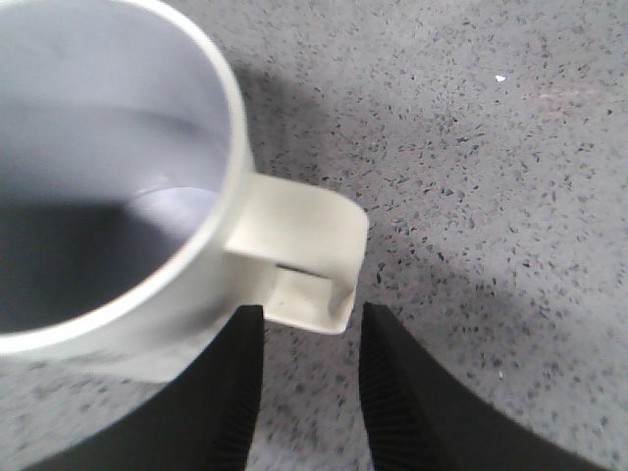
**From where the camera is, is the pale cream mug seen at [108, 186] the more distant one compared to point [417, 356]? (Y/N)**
Y.

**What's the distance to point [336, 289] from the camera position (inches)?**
Approx. 5.1 in.

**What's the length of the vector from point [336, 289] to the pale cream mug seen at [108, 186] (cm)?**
Approx. 10.3 cm.

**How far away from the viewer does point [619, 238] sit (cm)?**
Approx. 18.8 cm.

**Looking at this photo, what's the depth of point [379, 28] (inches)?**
Approx. 9.1 in.

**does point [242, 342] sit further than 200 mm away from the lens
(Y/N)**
N.

